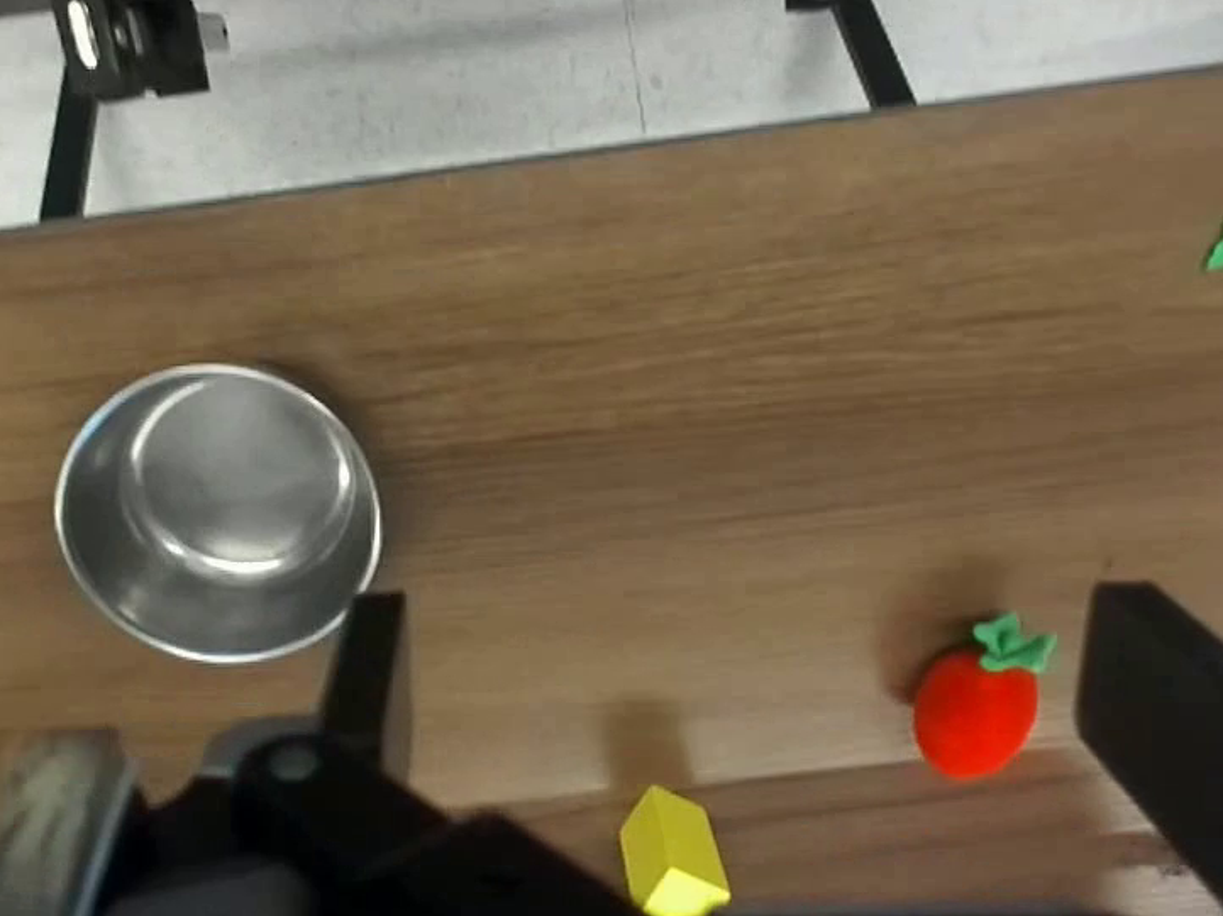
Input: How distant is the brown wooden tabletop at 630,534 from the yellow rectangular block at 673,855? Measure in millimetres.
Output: Roughly 136 millimetres.
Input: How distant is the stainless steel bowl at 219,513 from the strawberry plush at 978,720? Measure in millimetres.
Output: Roughly 328 millimetres.
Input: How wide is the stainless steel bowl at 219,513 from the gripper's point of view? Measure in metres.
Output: 0.12 metres
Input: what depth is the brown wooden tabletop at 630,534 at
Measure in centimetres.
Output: Somewhere near 52 centimetres.
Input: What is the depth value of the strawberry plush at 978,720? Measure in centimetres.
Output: I'd say 52 centimetres.
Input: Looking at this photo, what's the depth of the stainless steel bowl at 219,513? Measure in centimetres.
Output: 51 centimetres or so.
